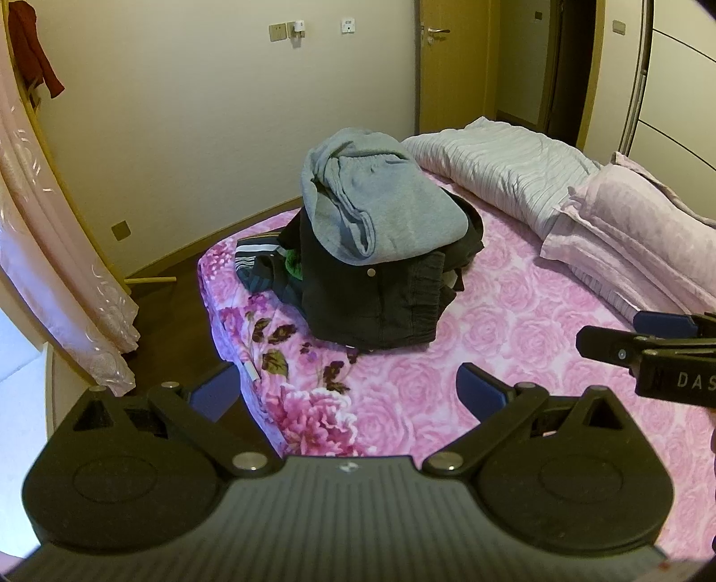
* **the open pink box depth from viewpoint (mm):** Can't see any open pink box.
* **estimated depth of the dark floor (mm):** 1329
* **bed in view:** Yes.
